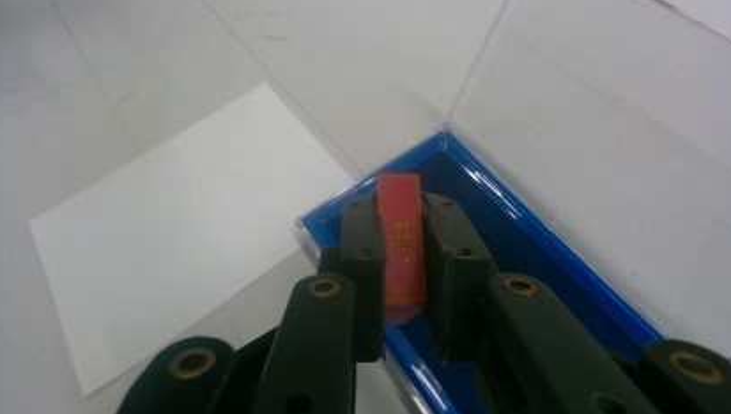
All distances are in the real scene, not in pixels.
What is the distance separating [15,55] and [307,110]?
0.223m

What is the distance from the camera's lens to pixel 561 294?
0.487 feet

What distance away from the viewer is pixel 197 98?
23.5 centimetres

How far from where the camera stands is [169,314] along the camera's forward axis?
173 mm

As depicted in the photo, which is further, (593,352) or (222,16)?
(222,16)

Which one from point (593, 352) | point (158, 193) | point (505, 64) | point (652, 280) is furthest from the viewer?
point (505, 64)

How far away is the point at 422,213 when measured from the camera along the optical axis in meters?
0.097

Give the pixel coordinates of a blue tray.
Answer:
(556,259)

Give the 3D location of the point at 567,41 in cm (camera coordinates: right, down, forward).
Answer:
(12.2, -10.1, 23.2)

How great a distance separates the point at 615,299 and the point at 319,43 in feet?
0.707

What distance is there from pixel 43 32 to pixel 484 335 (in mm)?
362

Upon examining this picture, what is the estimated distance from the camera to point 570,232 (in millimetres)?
176

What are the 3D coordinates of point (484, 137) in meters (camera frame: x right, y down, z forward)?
(0.063, -0.037, 0.204)

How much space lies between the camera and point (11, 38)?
277 millimetres

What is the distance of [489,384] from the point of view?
70 mm

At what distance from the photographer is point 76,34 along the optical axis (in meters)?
0.274

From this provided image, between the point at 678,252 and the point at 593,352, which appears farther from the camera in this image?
the point at 678,252

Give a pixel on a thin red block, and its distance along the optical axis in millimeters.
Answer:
(400, 239), 94 millimeters

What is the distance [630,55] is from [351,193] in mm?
187

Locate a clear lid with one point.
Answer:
(609, 126)
